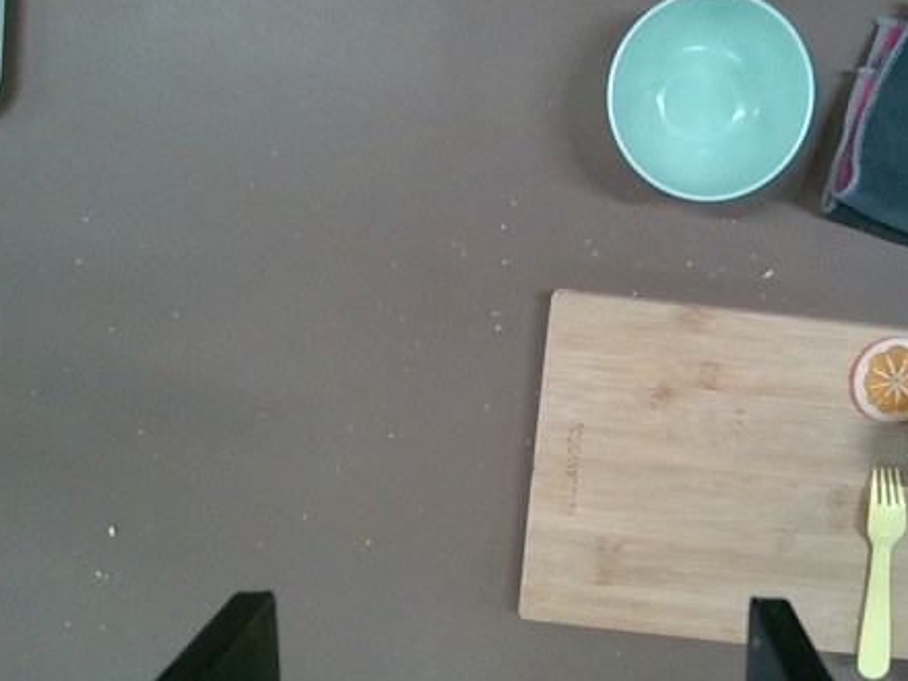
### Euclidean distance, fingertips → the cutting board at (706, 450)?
Roughly 15.4 in

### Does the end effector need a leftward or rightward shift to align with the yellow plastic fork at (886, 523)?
Right

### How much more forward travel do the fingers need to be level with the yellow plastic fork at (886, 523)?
Roughly 14.1 in

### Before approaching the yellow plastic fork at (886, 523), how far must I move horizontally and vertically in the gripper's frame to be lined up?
8.9 in to the right, then 4.6 in down

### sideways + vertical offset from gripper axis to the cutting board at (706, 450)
4.1 in to the right, then 2.7 in down

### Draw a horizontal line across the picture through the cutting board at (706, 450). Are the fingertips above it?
No

